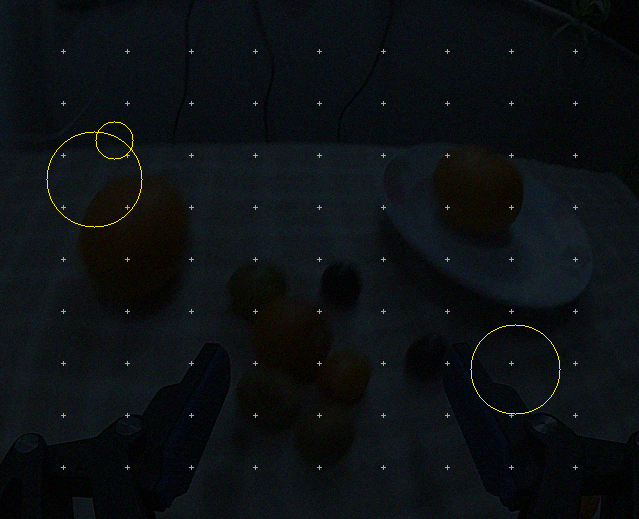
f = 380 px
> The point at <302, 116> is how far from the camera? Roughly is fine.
About 521 mm.
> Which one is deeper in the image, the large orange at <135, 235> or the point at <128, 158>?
The point at <128, 158>.
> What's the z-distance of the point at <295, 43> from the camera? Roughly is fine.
About 438 mm.
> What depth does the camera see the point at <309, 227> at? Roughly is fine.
About 271 mm.
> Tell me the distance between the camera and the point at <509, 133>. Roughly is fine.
About 588 mm.
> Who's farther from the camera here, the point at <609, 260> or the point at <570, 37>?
The point at <570, 37>.
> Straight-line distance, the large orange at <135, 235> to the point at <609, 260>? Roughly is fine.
About 400 mm.
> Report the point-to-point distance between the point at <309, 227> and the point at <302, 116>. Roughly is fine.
About 310 mm.
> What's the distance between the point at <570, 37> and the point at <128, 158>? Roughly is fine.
About 666 mm.
